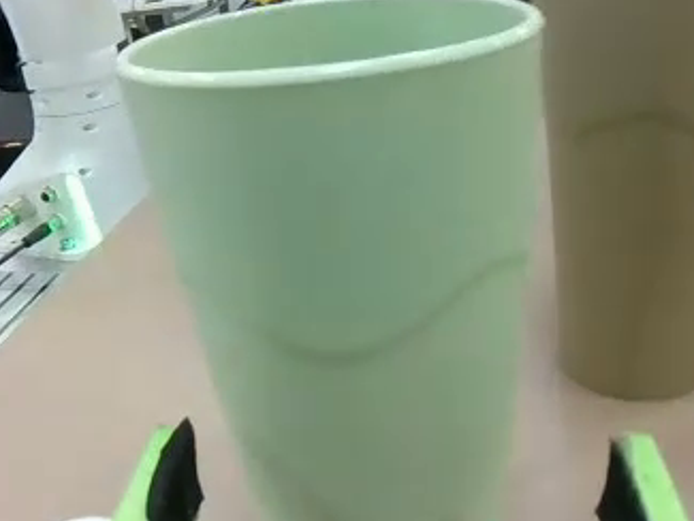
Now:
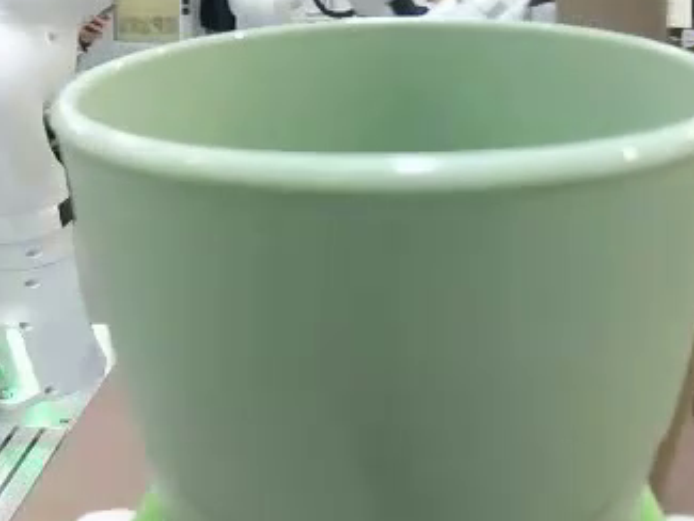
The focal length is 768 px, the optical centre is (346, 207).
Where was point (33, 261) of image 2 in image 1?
[92, 104]
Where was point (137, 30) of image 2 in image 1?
out of view
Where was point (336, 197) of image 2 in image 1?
moved
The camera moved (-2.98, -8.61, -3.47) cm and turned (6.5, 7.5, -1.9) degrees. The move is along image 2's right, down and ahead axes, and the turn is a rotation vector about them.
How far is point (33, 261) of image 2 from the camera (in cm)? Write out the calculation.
Match in image 1: (92, 104)
Lens distortion: too large to triangulate
Estimated depth ≈ 75.5 cm
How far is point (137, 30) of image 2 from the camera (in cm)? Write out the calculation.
Match in image 1: out of view, so can't triangulate
Estimated depth ≈ 326.4 cm
